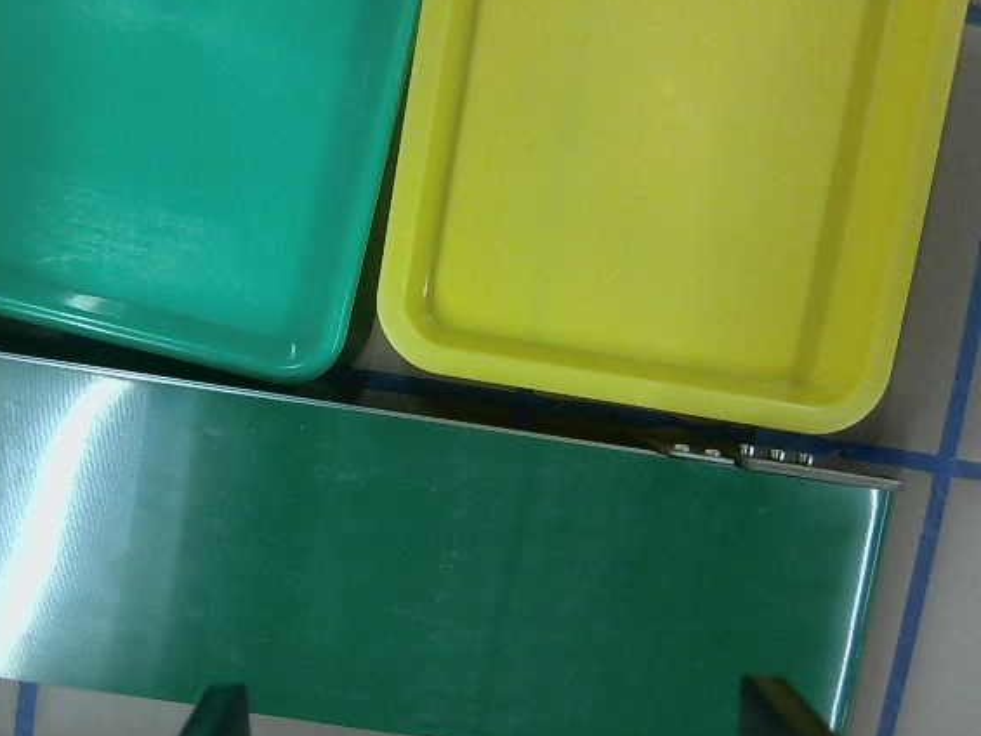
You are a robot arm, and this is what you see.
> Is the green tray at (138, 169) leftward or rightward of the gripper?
Left.
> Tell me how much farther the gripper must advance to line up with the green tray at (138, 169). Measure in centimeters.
~28.0 cm.
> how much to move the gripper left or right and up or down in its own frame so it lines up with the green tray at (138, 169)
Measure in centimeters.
Left: 16.5 cm; up: 15.3 cm.
